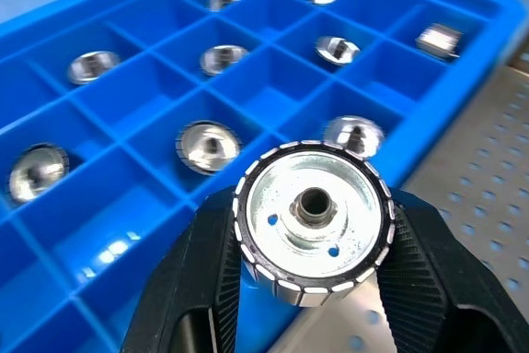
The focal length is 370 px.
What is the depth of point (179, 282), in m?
0.063
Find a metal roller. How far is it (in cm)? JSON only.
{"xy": [312, 222], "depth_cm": 8.1}
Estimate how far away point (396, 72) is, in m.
0.245
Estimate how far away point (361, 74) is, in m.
0.239
